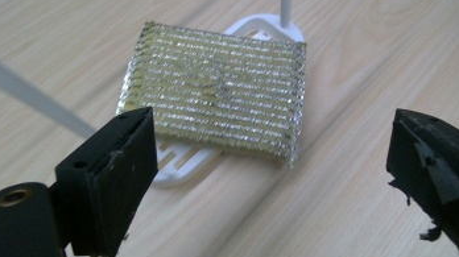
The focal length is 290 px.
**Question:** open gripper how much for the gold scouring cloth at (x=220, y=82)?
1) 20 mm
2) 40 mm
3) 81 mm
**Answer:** 3

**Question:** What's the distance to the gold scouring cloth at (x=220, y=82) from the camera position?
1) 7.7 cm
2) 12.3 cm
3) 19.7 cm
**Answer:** 3

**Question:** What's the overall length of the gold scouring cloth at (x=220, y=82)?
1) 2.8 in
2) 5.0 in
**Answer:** 2

